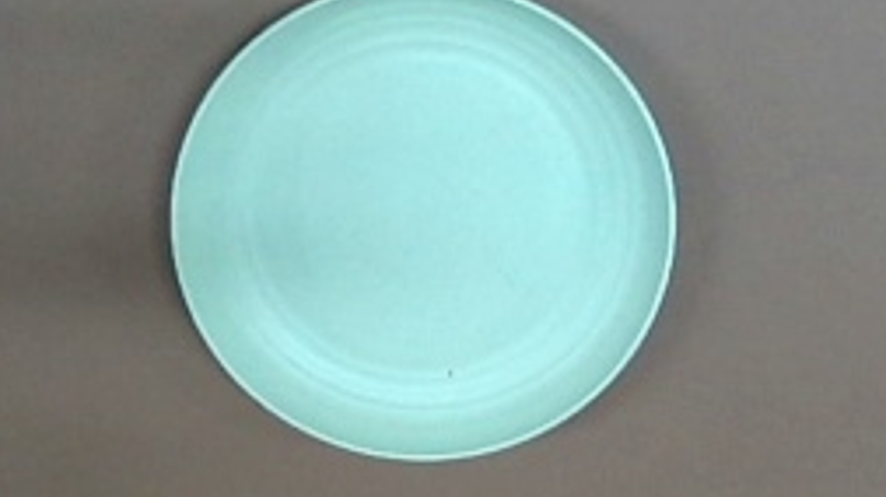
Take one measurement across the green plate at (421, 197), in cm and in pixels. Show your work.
Real size ≈ 22.5 cm
Edge pixels: (173, 220), (674, 220)
Size in the image = 674 − 173 = 501 px
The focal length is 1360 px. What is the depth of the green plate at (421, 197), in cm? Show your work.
Depth = focal length × real size / size in the image = 1360 × 22.5 / 501 = 61.1 cm
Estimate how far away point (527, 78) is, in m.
0.603
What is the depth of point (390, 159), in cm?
61.5
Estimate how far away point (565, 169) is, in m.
0.613
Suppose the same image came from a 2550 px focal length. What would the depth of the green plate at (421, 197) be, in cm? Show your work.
Depth = focal length × real size / size in the image = 2550 × 22.5 / 501 = 114.5 cm
